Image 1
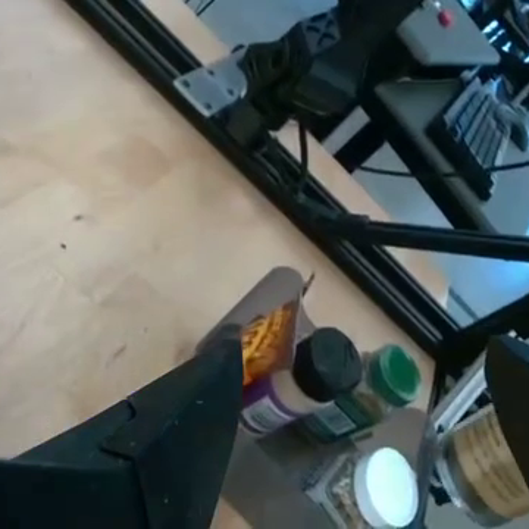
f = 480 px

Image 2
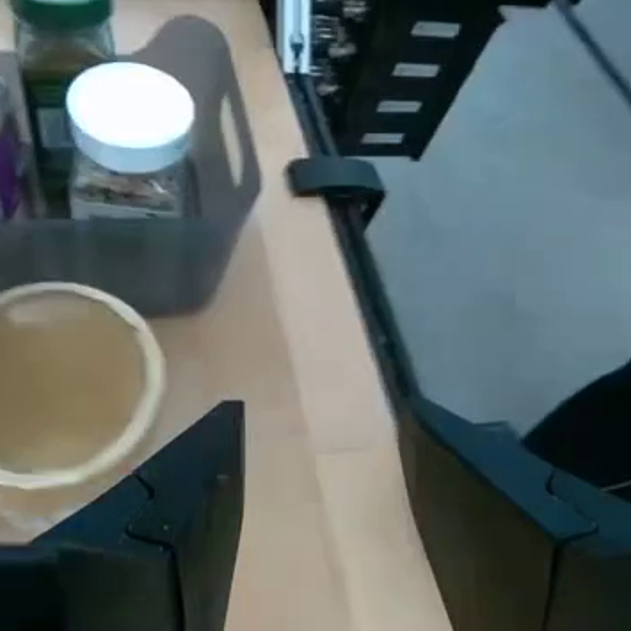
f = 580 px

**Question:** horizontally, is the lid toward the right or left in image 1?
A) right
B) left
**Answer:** A)

